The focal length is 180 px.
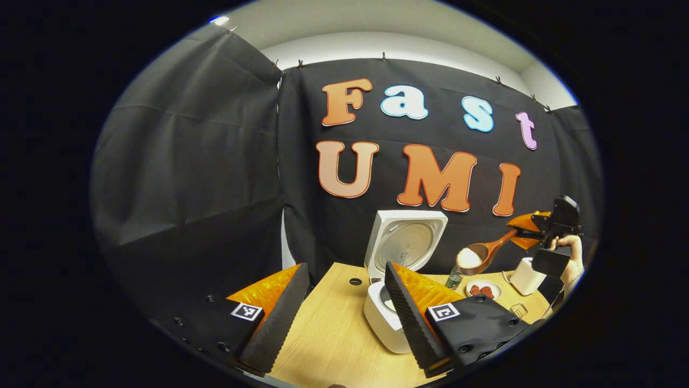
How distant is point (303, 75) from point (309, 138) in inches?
21.40

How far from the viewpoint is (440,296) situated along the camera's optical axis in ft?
0.256

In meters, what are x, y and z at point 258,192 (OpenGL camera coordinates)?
(-0.441, 0.019, -0.799)

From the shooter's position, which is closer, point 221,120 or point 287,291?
point 287,291

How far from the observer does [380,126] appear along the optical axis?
75.9 centimetres

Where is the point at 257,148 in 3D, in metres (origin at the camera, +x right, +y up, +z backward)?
(-0.453, 0.279, -0.776)

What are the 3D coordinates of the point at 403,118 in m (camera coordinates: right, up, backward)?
(0.282, 0.426, -0.721)

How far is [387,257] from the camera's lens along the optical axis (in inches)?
18.05

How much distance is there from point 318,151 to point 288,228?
556 mm

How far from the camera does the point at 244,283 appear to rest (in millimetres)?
651

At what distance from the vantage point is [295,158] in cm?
94.8

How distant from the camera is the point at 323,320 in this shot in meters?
0.418

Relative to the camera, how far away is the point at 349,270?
2.614 ft

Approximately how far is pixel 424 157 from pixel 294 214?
80.4 centimetres

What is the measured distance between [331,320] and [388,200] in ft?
2.069

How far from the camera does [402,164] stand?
747mm

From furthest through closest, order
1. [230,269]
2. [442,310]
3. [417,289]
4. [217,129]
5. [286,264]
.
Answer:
1. [286,264]
2. [230,269]
3. [217,129]
4. [417,289]
5. [442,310]

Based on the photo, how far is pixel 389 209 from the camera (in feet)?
2.640

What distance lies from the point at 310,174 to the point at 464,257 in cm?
86.6

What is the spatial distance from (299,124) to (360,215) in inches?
27.35

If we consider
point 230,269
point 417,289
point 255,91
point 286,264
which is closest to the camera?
point 417,289

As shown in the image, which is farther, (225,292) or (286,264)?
(286,264)

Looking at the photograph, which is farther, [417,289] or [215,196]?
[215,196]
